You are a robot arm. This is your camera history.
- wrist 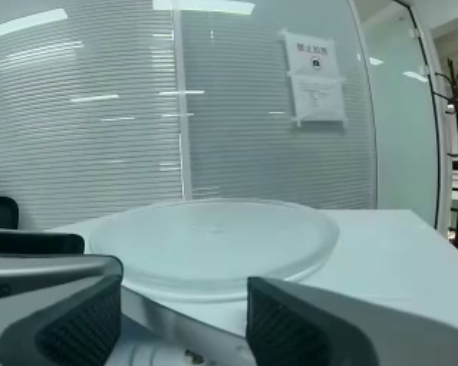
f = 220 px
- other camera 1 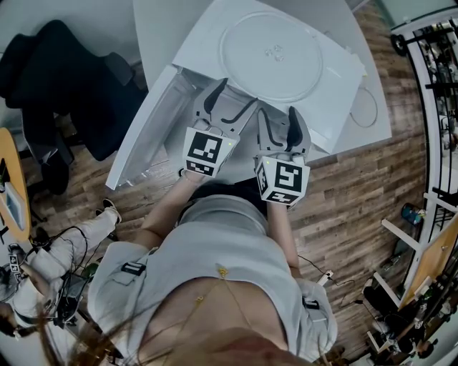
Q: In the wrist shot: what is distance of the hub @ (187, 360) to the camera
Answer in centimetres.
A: 28.0 cm
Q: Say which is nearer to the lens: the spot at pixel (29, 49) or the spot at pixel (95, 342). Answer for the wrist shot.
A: the spot at pixel (95, 342)
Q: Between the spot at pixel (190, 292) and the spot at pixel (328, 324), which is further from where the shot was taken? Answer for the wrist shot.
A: the spot at pixel (190, 292)
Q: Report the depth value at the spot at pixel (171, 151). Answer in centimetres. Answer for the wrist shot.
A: 83.9 cm
